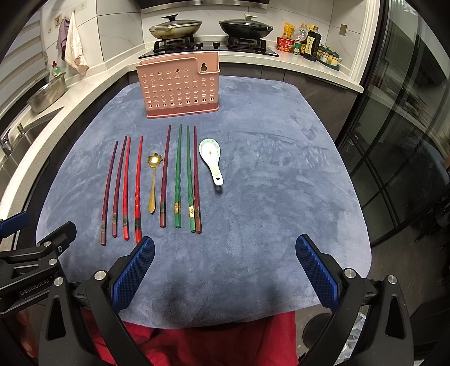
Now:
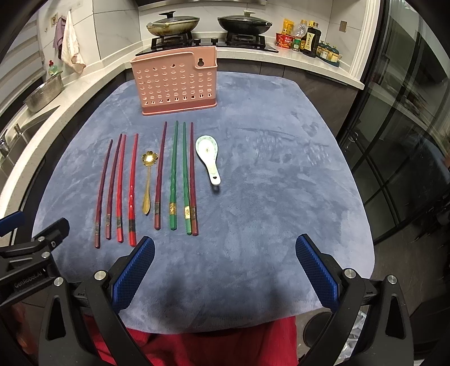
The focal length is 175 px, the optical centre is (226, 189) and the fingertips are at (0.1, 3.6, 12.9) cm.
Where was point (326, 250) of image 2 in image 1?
[325, 250]
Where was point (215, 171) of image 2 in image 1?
[218, 173]
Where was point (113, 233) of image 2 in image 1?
[119, 231]
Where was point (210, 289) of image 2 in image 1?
[212, 284]
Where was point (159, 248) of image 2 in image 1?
[164, 245]
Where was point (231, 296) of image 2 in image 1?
[233, 290]
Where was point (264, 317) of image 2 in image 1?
[264, 311]
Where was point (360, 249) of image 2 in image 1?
[358, 249]
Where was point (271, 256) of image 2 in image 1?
[271, 254]
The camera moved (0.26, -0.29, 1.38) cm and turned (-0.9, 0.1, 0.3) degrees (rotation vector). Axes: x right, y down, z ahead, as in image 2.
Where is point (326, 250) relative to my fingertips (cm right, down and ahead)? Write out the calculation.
Match in image 1: (325, 250)
Lens distortion: too large to triangulate
Depth by eye ≈ 21.1 cm
Right of the camera ≈ 14.5 cm
Down from the camera ≈ 8.9 cm
Offset = (right, down, depth) - fingertips = (14.5, 8.9, 21.1) - (0.1, 3.6, 12.9) = (14.4, 5.3, 8.2) cm
Between the fingers? no
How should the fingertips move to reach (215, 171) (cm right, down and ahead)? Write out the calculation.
Match in image 1: (218, 173)
Lens distortion: small
Corrected for the turn = (218, 173) rotated by (0.9, -0.1, -0.3) degrees = (218, 170)
Disparity in x = 218 - 215 = 3 px, too small to triangulate
Depth by eye ≈ 25.3 cm
Right of the camera = (x - centre x) · depth / focal length = (215 - 226) · 25.3 / 175 = -1.6 cm
Down from the camera = (y - centre y) · depth / focal length = (171 - 189) · 25.3 / 175 = -2.6 cm
Offset = (right, down, depth) - fingertips = (-1.6, -2.6, 25.3) - (0.1, 3.6, 12.9) = (-1.7, -6.2, 12.4) cm
Between the fingers? no
